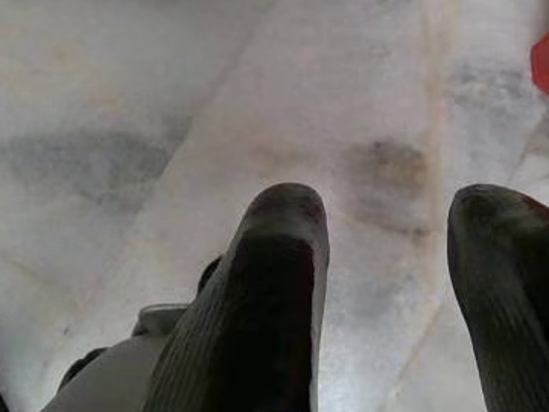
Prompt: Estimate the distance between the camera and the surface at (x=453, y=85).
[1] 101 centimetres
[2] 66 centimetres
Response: 2

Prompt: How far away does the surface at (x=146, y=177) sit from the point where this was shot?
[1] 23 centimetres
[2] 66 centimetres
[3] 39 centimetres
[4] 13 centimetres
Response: 2

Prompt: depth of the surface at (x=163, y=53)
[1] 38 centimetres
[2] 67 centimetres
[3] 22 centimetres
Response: 2

